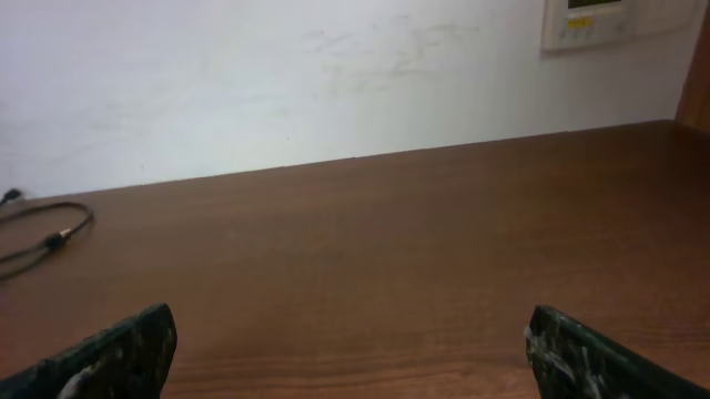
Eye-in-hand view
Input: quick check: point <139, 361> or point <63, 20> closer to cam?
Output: point <139, 361>
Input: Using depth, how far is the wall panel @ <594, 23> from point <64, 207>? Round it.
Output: 0.89 metres
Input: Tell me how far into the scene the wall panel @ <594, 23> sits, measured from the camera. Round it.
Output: 0.53 metres
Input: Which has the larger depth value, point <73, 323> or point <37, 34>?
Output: point <37, 34>
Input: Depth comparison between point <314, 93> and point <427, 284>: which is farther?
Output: point <314, 93>
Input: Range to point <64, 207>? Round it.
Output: 0.60 metres
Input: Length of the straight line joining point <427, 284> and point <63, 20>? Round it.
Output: 0.62 metres
